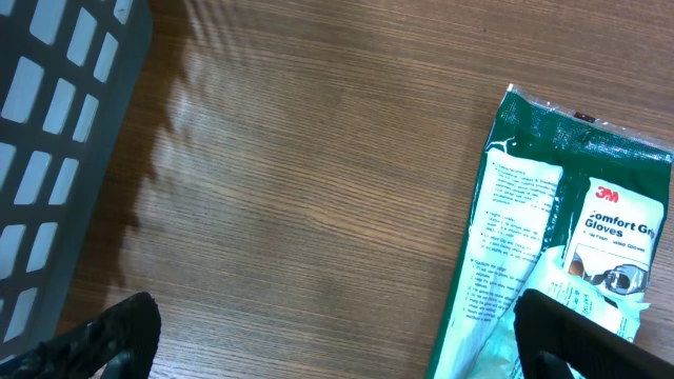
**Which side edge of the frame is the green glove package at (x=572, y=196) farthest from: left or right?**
left

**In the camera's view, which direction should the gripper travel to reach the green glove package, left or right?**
right

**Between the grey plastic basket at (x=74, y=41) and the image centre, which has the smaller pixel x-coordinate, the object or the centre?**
the object

